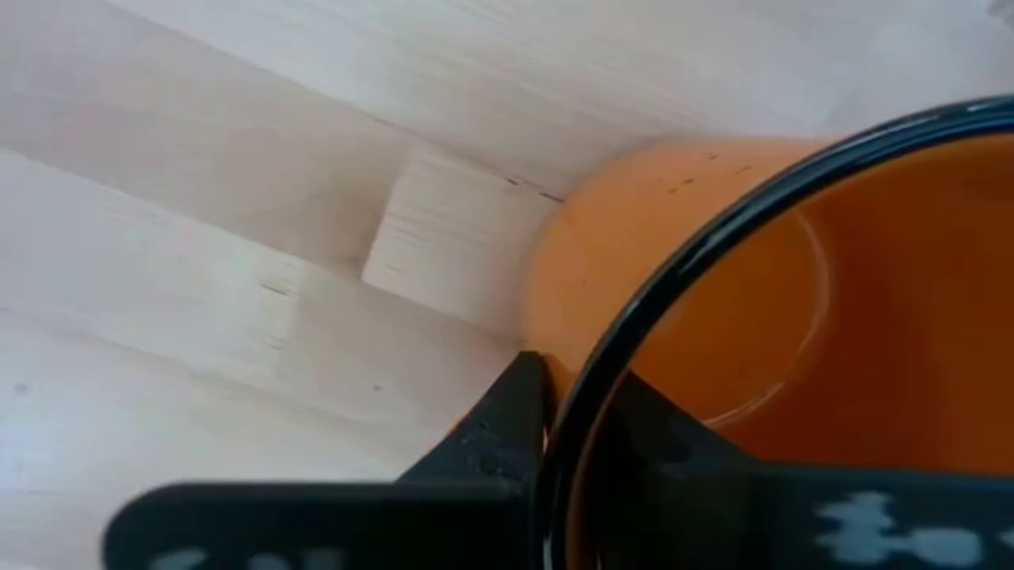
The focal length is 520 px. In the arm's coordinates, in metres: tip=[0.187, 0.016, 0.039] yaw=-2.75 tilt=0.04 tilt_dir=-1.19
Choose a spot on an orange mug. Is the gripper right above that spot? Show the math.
Orange mug: pixel (745, 301)
Spot straight below the gripper: (556, 374)
Gap right in the picture ≈ 0.060 m
Gap up in the picture ≈ 0.001 m
Picture right, in the arm's axes = (cos(yaw), sin(yaw)) = (cos(-2.75), sin(-2.75)) = (-0.924, -0.382)
Picture up, in the arm's axes = (-sin(yaw), cos(yaw)) = (0.382, -0.924)
Move = gap right * picture right + gap up * picture up = 0.060 * (-0.924, -0.382) + 0.001 * (0.382, -0.924) = (-0.055, -0.024) m
Target = tip + move = (0.187, 0.016) + (-0.055, -0.024) = (0.132, -0.008) m
Length of the move = sqrt((-0.055)^2 + (-0.024)^2) = 0.060 m
Lined up (within 0.02 m)? 0.060 >= 0.02, so no
